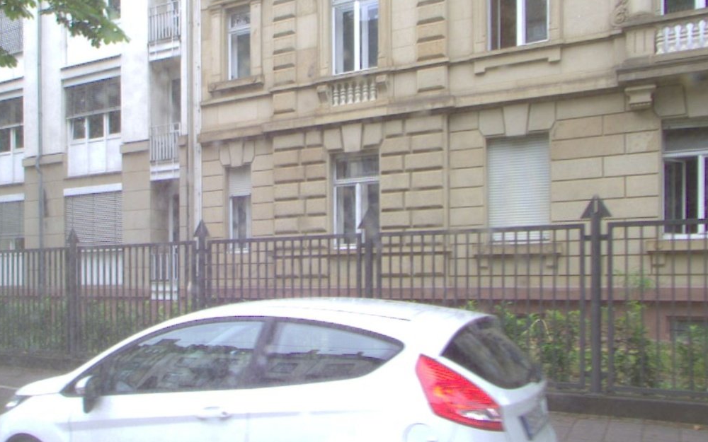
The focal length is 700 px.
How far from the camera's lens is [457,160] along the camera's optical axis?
14.5 meters

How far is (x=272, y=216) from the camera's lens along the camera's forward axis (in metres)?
16.1

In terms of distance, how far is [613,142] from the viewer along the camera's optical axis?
44.1 feet

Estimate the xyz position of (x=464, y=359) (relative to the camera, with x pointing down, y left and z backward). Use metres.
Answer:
(0.67, -0.54, -3.56)

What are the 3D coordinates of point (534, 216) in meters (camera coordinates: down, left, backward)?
(-0.05, -3.38, -14.05)

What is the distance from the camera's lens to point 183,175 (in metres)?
17.1

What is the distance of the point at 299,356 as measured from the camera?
13.5 feet

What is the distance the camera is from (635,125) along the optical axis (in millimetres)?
13360

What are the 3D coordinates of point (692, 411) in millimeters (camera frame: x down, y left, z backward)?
(1796, -3231, -7199)

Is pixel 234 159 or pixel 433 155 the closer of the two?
pixel 433 155

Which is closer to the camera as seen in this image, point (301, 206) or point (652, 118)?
point (652, 118)

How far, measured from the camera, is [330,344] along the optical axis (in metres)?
4.50

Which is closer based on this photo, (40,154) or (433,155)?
(433,155)

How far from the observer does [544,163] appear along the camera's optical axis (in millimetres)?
14090

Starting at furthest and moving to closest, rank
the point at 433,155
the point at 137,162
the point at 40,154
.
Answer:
the point at 40,154 → the point at 137,162 → the point at 433,155

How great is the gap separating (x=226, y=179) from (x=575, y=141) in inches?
303

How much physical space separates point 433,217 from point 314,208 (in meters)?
2.66

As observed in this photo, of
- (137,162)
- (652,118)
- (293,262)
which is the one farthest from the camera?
(137,162)

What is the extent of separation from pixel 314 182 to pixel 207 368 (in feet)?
35.2

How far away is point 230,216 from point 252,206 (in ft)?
2.04

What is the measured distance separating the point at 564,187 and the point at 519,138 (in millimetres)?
1298

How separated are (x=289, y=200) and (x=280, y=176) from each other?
56 cm

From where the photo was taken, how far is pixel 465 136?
14.5 metres
